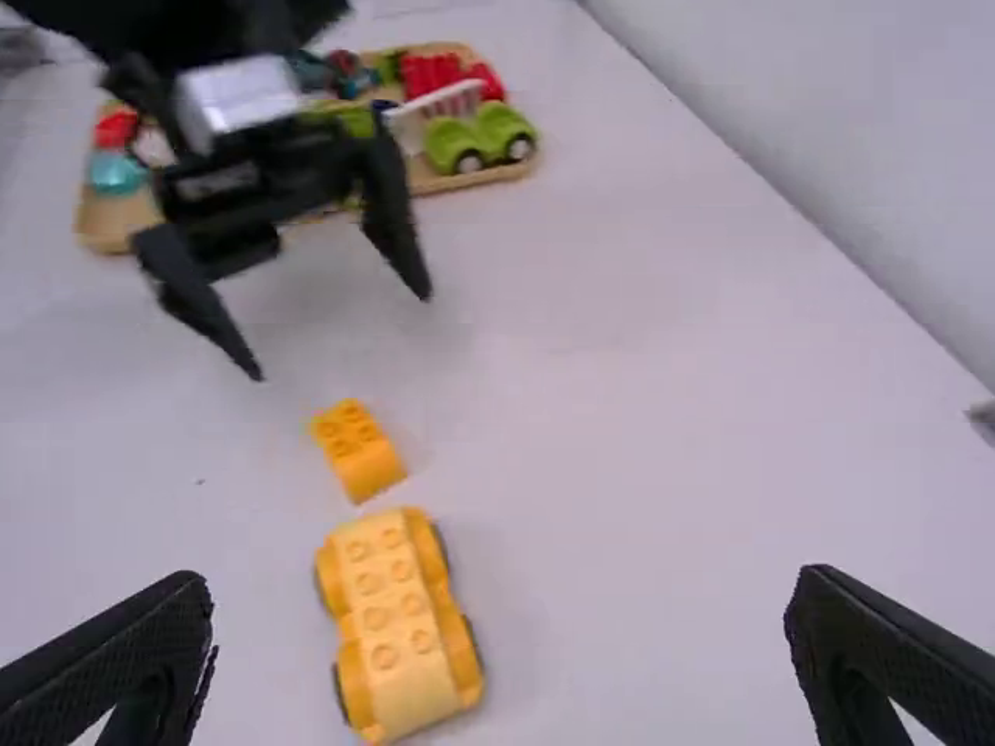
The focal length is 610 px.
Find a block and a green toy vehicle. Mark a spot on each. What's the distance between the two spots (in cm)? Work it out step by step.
Block: pixel (361, 454), depth ≈ 32.6 cm
Green toy vehicle: pixel (499, 135), depth ≈ 51.3 cm
Gap across the image ≈ 25.6 cm
Depth gap = 51.3 - 32.6 = 18.7 cm
Total distance = sqrt(gap across the image^2 + depth gap^2) = sqrt(25.6^2 + 18.7^2) = 31.7 cm
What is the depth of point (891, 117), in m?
0.421
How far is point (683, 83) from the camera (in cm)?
64.1
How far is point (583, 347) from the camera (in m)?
0.401
